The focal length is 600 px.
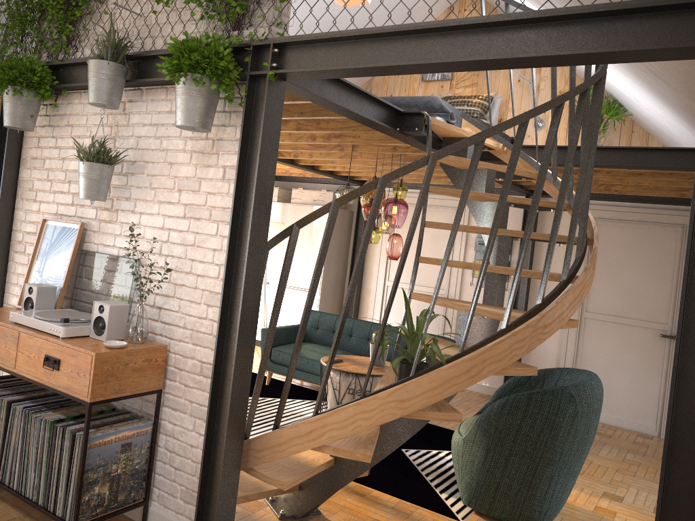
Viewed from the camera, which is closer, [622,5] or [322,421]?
[622,5]

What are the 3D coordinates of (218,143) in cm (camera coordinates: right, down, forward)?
(-66, -47, 308)

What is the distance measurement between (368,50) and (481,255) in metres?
4.96

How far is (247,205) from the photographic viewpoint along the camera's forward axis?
9.51 ft

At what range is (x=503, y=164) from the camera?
4.83m

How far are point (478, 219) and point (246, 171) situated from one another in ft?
6.05

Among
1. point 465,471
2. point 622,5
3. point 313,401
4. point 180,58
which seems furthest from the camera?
point 313,401

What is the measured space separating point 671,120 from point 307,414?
3.84 metres

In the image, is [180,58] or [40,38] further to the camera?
[40,38]

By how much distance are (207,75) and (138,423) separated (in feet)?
5.86

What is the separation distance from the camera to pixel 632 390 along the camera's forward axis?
6234 millimetres

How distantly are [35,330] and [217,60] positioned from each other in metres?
1.68

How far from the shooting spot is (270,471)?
9.84 ft

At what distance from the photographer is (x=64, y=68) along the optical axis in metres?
3.80

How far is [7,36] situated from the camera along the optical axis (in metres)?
4.04

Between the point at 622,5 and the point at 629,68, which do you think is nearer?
the point at 622,5

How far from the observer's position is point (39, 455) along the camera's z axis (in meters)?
2.98

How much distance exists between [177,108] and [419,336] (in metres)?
1.58

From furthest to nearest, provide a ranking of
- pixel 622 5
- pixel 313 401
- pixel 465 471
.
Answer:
pixel 313 401 → pixel 465 471 → pixel 622 5

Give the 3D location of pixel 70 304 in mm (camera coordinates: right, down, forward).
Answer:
(-1637, 414, 3559)

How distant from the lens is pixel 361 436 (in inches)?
118

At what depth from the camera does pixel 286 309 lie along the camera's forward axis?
799 centimetres

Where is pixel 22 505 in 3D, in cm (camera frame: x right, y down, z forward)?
(-174, 145, 322)
